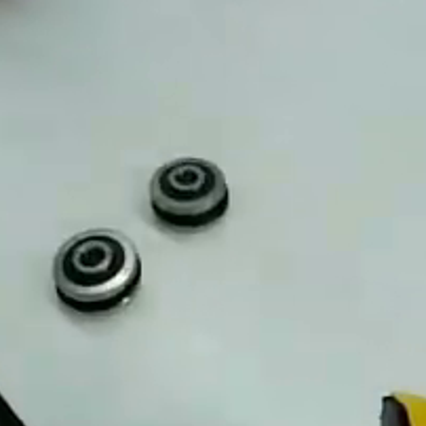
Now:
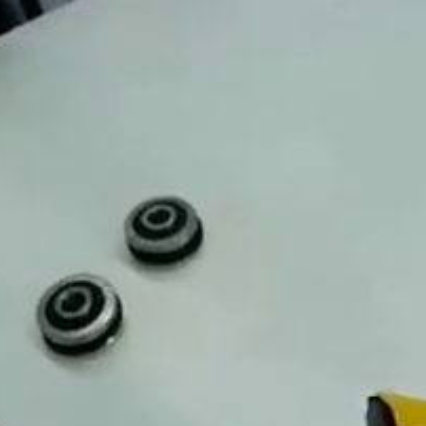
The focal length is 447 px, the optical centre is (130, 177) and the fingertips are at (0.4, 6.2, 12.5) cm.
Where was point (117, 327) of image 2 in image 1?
[134, 287]
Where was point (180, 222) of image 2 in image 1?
[207, 185]
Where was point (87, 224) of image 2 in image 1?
[107, 182]
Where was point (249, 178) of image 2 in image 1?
[277, 148]
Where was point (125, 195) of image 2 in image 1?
[148, 154]
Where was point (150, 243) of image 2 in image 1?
[175, 204]
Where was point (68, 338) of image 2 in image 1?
[83, 294]
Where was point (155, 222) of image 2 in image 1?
[181, 182]
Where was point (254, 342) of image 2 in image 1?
[273, 316]
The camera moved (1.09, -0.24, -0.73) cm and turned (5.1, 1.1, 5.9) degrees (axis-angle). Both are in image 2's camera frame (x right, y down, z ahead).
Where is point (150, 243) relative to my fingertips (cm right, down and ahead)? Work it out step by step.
Match in image 1: (175, 204)
Lens distortion: small
With the camera's turn undone = (175, 204) rotated by (-5.1, -1.1, -5.9) degrees = (171, 240)
Parallax in x = 171 - 150 = 21 px
Pixels from centre = 171 - 130 = 41 px
Depth = (focal length · move right - pixels from centre · move ahead) / parallax = (447 · 1.09 - 41 · (-0.73)) / 21 = (487.23 - (-29.93)) / 21 = 517.16 / 21 = 24.6 cm
Right of the camera = (x - centre x) · depth / focal length = (150 - 130) · 24.6 / 447 = 1.1 cm
Down from the camera = (y - centre y) · depth / focal length = (243 - 177) · 24.6 / 447 = 3.6 cm
From the fingertips = (right, down, depth) - fingertips = (1.1, 3.6, 24.6) - (0.4, 6.2, 12.5) = (0.7, -2.6, 12.1) cm
Between the fingers? no
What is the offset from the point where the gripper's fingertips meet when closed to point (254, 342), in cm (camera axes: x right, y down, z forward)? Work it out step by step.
Match in image 1: (273, 316)
Lens distortion: significant, but it mostly cancels in the depth
With the camera's turn undone = (273, 316) rotated by (-5.1, -1.1, -5.9) degrees = (284, 344)
Parallax in x = 284 - 254 = 30 px
Pixels from centre = 284 - 130 = 154 px
Depth = (focal length · move right - pixels from centre · move ahead) / parallax = (447 · 1.09 - 154 · (-0.73)) / 30 = (487.23 - (-112.42)) / 30 = 599.65 / 30 = 20.0 cm
Right of the camera ≈ 6.0 cm
Down from the camera ≈ 8.0 cm
From the fingertips = (right, down, depth) - fingertips = (6.0, 8.0, 20.0) - (0.4, 6.2, 12.5) = (5.6, 1.8, 7.5) cm
Between the fingers? no
